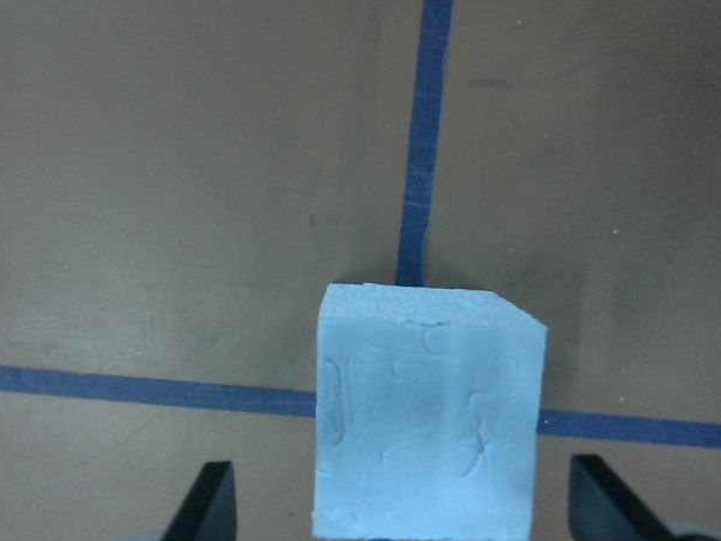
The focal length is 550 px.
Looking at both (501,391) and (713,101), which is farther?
(713,101)

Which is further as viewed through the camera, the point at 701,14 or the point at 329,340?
the point at 701,14

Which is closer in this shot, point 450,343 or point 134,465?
point 450,343

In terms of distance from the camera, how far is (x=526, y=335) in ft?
0.46

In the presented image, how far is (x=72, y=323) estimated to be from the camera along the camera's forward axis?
0.20 meters

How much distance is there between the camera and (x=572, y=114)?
19.0 centimetres

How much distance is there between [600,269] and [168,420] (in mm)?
167

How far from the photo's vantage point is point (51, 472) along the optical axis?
20.7 cm

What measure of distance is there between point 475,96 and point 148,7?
0.11m

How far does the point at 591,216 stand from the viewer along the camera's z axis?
19.5cm

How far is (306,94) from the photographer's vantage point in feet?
0.62

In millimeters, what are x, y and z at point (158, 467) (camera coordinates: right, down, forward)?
(-76, 74, 207)

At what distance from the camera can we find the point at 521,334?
0.462 feet

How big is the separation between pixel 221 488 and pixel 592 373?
0.14 metres

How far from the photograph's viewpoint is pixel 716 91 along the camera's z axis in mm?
189

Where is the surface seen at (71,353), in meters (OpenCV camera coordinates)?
(-0.105, 0.030, 0.200)

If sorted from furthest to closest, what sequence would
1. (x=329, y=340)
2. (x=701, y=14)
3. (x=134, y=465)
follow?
(x=134, y=465) → (x=701, y=14) → (x=329, y=340)

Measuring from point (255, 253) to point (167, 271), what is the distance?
1.26 inches

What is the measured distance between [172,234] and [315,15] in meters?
0.09

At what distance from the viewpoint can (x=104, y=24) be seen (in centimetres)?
18.4

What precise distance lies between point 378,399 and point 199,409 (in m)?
0.09

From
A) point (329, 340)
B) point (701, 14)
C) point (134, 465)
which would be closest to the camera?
point (329, 340)

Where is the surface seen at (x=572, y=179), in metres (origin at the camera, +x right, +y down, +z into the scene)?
(0.074, -0.032, 0.193)
